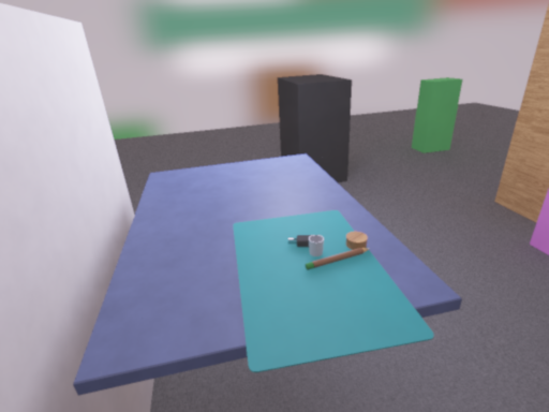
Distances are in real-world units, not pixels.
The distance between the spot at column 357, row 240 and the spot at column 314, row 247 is 9.4 cm.
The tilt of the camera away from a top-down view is 64°.
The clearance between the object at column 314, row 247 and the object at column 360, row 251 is 2.2 cm.
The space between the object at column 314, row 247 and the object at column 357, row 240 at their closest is 5.5 cm.
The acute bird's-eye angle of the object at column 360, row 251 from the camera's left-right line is 21°.
